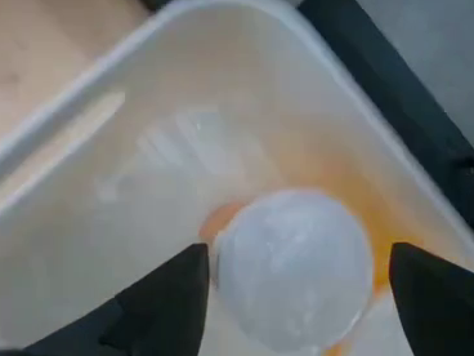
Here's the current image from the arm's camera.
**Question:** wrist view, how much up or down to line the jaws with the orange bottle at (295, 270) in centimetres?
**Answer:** I'd say 0.5 cm up.

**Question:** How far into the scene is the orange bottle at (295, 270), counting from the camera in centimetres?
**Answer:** The orange bottle at (295, 270) sits about 10.1 cm away.

